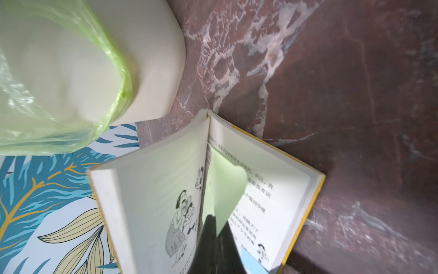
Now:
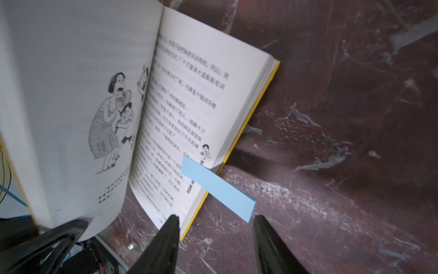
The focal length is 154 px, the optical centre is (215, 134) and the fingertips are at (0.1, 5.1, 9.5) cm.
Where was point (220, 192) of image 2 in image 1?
out of view
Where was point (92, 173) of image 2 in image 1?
[169, 268]
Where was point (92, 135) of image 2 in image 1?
[168, 243]
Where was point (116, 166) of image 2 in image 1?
[185, 254]
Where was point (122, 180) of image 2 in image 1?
[190, 260]
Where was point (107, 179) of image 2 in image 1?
[179, 267]
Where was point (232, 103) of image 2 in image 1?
[281, 213]
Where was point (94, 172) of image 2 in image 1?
[170, 267]
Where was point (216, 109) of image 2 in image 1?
[266, 214]
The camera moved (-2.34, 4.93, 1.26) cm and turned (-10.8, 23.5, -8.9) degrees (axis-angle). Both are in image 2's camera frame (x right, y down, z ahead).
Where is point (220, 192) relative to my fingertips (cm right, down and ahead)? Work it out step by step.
In image 1: out of view, so can't triangulate
Depth by eye ~ 12.8 cm
Right of the camera ~ 0.4 cm
Down from the camera ~ 4.5 cm
From the fingertips = (right, down, depth) - fingertips = (0.4, 4.5, 12.8) - (0.1, 5.1, 9.5) = (0.3, -0.6, 3.3) cm
Between the fingers? no
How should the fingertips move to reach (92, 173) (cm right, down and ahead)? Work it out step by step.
In image 1: (169, 268)
Lens distortion: small, but non-square pixels can throw off triangulation
Depth by eye ~ 12.4 cm
Right of the camera ~ -9.9 cm
Down from the camera ~ 2.9 cm
From the fingertips = (right, down, depth) - fingertips = (-9.9, 2.9, 12.4) - (0.1, 5.1, 9.5) = (-10.0, -2.2, 2.9) cm
Between the fingers? no
